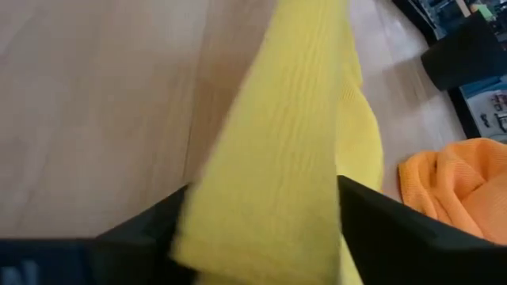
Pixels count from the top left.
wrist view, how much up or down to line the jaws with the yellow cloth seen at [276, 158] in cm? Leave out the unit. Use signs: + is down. -2.1
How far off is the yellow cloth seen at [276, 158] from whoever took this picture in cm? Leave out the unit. 8.3
